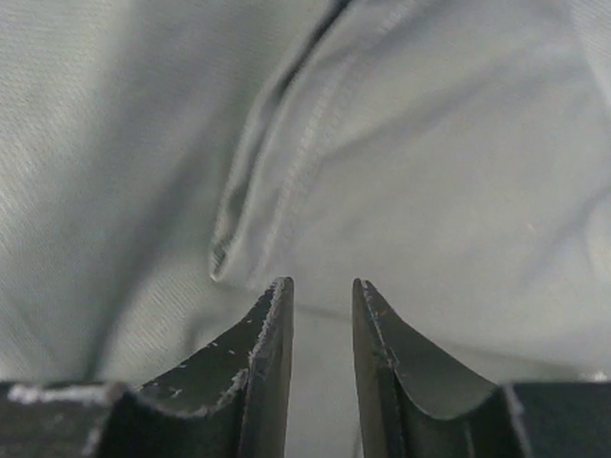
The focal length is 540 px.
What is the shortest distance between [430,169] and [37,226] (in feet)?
0.406

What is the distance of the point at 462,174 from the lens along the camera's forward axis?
190mm

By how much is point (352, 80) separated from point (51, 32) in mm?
88

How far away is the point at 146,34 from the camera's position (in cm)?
13.7

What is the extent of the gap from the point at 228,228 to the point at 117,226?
3.8 centimetres

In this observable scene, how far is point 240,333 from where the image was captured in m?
0.105

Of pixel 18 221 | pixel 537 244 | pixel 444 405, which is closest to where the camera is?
pixel 444 405

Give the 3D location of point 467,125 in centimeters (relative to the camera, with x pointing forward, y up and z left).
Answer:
(18.7, 3.7, -5.7)

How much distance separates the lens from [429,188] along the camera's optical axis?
0.617 ft

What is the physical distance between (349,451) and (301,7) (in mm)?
158

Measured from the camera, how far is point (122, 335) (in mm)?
147

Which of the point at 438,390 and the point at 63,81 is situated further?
the point at 63,81

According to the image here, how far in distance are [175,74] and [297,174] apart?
50 millimetres

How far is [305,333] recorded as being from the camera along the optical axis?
188mm

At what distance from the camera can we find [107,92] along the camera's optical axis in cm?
13.1

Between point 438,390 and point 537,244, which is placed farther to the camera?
point 537,244

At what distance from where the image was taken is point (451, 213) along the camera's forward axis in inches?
7.57

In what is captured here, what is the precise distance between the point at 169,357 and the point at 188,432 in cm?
12.0

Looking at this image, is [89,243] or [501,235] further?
[501,235]

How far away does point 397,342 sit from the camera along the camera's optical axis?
0.098 m

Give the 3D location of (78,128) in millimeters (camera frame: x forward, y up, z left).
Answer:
(128, 24, 53)

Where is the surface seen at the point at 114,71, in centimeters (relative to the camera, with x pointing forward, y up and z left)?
(13.2, 3.8, 4.6)

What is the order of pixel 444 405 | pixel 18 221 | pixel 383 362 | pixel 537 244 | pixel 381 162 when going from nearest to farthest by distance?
1. pixel 444 405
2. pixel 383 362
3. pixel 18 221
4. pixel 381 162
5. pixel 537 244
